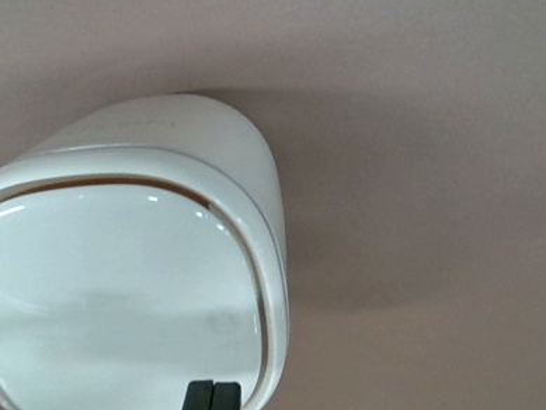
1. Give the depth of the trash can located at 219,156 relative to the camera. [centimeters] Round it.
Approximately 22cm.
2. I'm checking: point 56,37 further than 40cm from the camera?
no
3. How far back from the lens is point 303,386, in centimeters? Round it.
Maybe 39cm.
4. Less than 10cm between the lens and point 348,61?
no
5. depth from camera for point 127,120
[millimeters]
It's 250mm away.
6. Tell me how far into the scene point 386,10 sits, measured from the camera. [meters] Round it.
0.29m, roughly.
